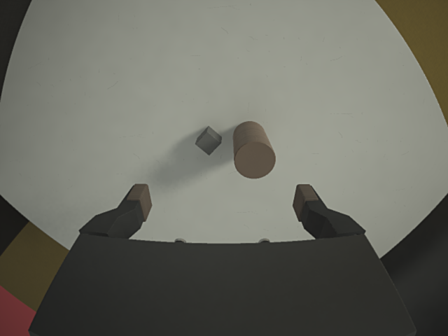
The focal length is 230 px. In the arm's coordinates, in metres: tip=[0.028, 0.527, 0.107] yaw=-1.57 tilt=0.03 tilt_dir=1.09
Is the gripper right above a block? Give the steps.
Block: at (209, 140)
Spot straight below the gripper: (224, 132)
Gap right in the image ≈ -0.016 m
Gap up in the image ≈ -0.004 m
Image right, in the arm's axes = (cos(yaw), sin(yaw)) = (cos(-1.57), sin(-1.57)) = (0.001, -1.000)
Image up, in the arm's axes = (-sin(yaw), cos(yaw)) = (1.000, 0.001)
Move = gap right × image right + gap up × image up = -0.016 × (0.001, -1.000) + (-0.004) × (1.000, 0.001) = (-0.004, 0.016) m
Goal = tip + move = (0.028, 0.527) + (-0.004, 0.016) = (0.024, 0.543) m
Length of the move = √((-0.004)² + 0.016²) = 0.016 m
Lined up (within 0.02 m)? 0.016 < 0.02, so yes
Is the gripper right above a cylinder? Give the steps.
Cylinder: at (253, 150)
Spot straight below the gripper: (224, 132)
Gap right in the image ≈ 0.025 m
Gap up in the image ≈ 0.004 m
Image right, in the arm's axes = (cos(yaw), sin(yaw)) = (cos(-1.57), sin(-1.57)) = (0.001, -1.000)
Image up, in the arm's axes = (-sin(yaw), cos(yaw)) = (1.000, 0.001)
Move = gap right × image right + gap up × image up = 0.025 × (0.001, -1.000) + 0.004 × (1.000, 0.001) = (0.004, -0.025) m
Goal = tip + move = (0.028, 0.527) + (0.004, -0.025) = (0.032, 0.502) m
Length of the move = √(0.004² + (-0.025)²) = 0.025 m
Lined up (within 0.02 m)? 0.025 ≥ 0.02, so no
